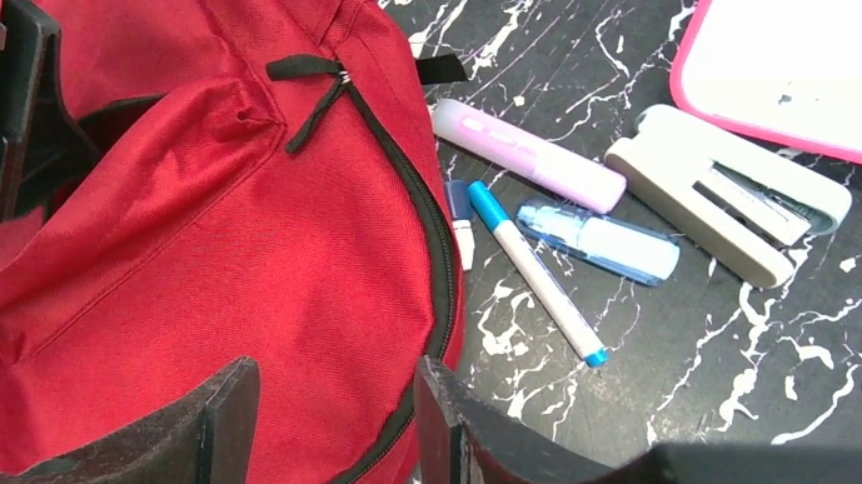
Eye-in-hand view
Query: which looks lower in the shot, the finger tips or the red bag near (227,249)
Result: the finger tips
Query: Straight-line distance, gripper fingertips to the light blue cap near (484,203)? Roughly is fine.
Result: 20 cm
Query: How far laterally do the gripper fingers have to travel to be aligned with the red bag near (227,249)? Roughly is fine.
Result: left: 6 cm
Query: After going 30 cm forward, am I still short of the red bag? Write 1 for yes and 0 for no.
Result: 0
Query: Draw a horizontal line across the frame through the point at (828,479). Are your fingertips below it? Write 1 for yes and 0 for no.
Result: 0
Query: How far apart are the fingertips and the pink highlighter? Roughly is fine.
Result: 21 cm
